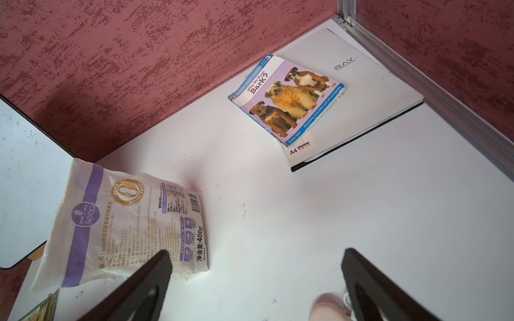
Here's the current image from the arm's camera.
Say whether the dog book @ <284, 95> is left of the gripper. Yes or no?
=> No
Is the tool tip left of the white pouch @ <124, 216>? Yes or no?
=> No
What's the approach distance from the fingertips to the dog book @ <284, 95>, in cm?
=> 34.3 cm
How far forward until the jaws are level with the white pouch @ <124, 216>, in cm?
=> 13.0 cm
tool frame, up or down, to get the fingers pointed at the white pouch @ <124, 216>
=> Down
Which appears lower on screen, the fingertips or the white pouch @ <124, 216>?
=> The fingertips
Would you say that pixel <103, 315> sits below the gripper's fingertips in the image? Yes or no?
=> Yes
